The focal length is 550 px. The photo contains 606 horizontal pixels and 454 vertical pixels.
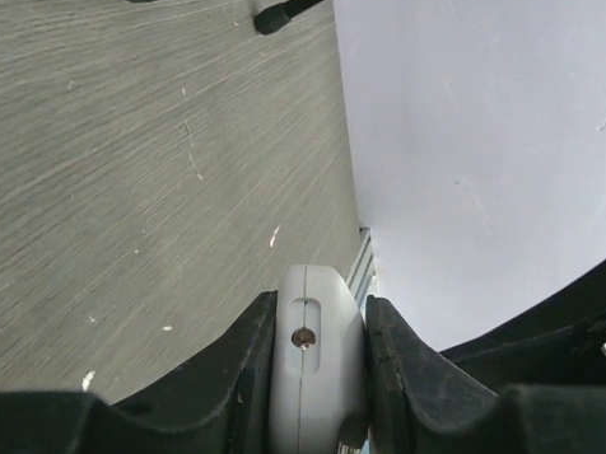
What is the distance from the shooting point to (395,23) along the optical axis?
2.134ft

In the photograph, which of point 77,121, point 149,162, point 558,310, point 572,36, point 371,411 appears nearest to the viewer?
point 371,411

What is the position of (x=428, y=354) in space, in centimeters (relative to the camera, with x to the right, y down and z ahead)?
(2.2, 2.3, 9.7)

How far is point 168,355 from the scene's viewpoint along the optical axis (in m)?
0.310

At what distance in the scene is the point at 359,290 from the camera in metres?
0.743

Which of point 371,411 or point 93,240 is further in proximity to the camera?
point 93,240

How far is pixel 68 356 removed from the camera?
0.777 ft

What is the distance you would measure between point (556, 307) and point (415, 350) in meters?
0.130

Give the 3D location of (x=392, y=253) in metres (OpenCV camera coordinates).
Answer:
(0.132, 0.039, 0.801)

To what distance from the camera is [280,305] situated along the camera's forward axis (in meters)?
0.123

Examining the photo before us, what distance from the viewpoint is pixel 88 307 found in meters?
0.250

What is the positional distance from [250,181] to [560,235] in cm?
48.9

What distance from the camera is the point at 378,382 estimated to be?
0.303 ft

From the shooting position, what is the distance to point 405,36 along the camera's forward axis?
65.4cm

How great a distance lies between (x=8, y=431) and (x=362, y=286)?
2.396ft

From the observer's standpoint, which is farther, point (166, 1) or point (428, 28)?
point (428, 28)

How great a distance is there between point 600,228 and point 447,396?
725 mm

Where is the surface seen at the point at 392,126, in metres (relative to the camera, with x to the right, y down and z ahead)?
(0.117, -0.130, 0.708)

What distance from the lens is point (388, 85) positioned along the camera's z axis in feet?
2.248

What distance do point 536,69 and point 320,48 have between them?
26.0 cm

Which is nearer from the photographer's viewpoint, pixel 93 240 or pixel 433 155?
pixel 93 240

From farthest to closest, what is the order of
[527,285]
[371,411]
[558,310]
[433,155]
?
[527,285], [433,155], [558,310], [371,411]

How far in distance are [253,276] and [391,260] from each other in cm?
42.0
